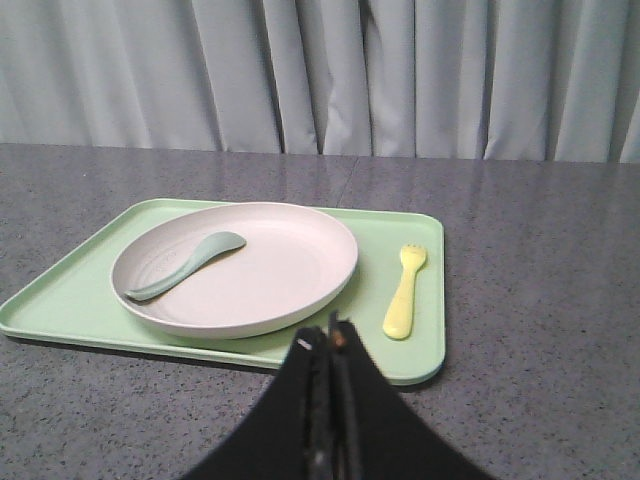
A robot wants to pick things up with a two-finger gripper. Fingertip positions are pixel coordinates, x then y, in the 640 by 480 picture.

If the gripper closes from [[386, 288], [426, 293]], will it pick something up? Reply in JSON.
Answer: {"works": true}

